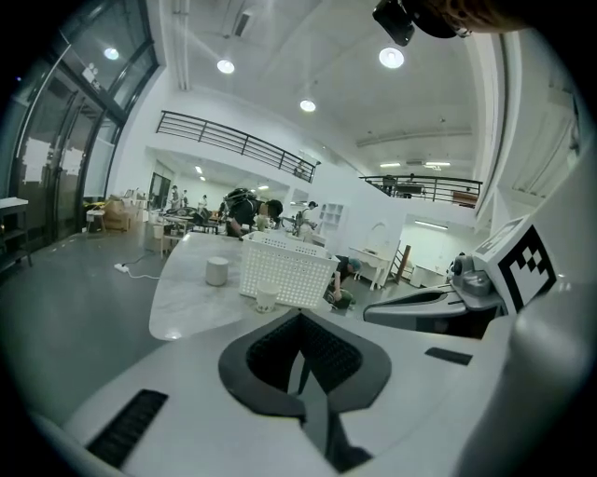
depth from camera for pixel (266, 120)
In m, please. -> It's 4.263 m away.
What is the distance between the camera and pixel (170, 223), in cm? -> Depth: 177.2 cm.
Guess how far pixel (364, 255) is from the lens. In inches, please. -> Estimated at 125.7 in.
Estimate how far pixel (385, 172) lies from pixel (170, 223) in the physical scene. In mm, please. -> ~8758 mm
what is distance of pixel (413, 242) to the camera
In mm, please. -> 4307 mm from the camera.
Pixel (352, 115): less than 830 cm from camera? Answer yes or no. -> Yes
